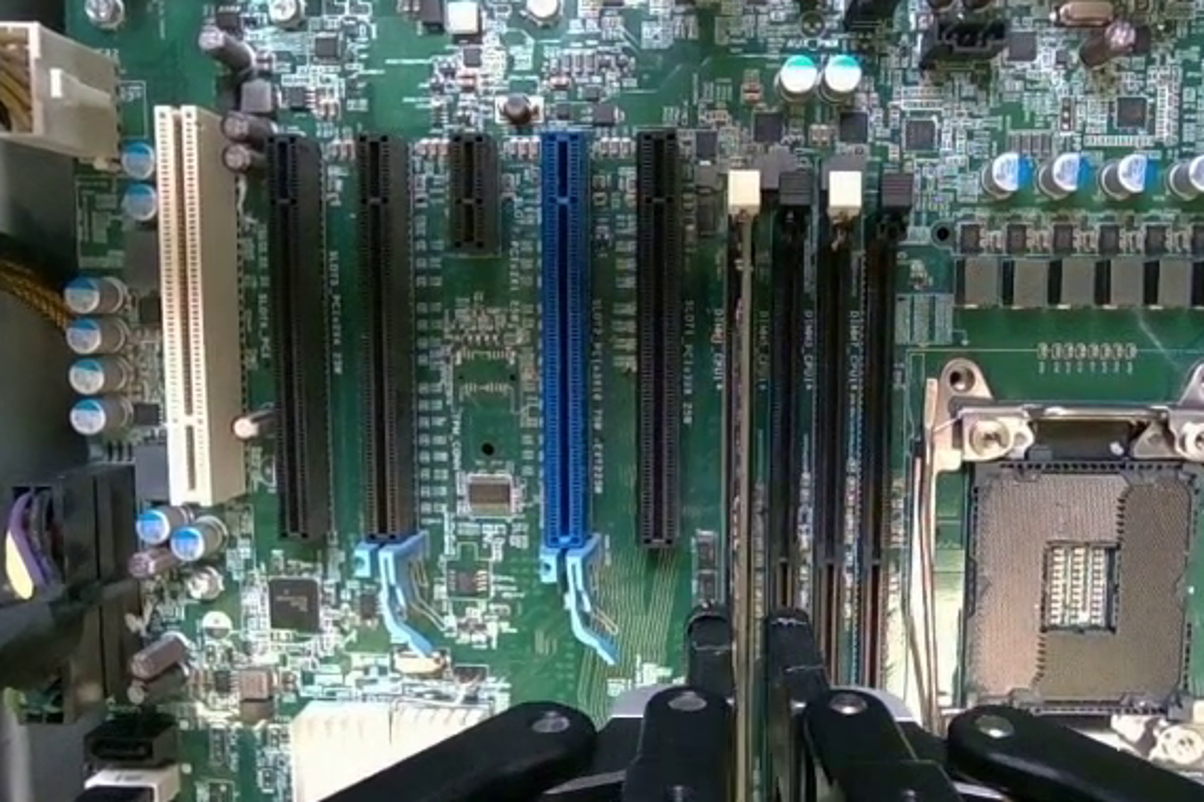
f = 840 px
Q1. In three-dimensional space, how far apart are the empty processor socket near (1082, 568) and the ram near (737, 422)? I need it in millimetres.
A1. 85 millimeters

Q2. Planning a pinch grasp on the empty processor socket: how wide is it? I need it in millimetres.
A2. 48 millimeters

